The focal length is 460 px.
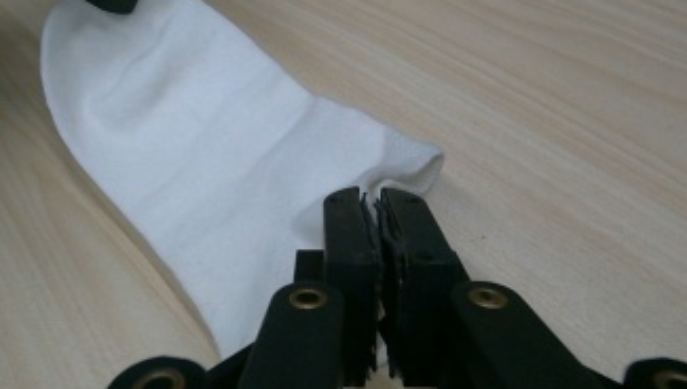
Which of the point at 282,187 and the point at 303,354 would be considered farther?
the point at 282,187

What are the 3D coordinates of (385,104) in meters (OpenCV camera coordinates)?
(0.017, -0.036, 0.185)

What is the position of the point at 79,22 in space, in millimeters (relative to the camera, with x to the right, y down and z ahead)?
(-104, -68, 176)

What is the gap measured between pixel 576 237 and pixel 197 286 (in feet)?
0.404

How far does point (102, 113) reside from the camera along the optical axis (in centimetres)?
17.6

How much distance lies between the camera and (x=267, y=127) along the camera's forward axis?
6.49 inches

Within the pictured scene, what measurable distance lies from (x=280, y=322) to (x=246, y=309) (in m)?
0.069

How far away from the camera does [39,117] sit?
0.199 metres

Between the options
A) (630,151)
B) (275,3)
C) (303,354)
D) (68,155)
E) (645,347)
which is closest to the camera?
(303,354)

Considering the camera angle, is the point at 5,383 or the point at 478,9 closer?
the point at 5,383

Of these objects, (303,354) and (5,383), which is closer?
(303,354)

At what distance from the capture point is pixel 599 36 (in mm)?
193

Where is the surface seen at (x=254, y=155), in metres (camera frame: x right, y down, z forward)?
(-0.032, -0.014, 0.163)

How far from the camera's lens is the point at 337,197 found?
10.1cm

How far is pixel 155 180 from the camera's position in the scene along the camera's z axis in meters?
0.170

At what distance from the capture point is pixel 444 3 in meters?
0.210

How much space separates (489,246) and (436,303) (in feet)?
0.271

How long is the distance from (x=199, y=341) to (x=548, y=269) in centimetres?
11.1

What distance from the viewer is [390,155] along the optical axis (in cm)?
12.8

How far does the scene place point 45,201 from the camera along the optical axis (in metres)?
0.177

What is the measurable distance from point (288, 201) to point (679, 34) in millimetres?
175

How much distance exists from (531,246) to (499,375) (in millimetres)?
105

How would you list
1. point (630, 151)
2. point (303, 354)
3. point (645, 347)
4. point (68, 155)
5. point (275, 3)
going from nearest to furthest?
point (303, 354) < point (645, 347) < point (630, 151) < point (68, 155) < point (275, 3)
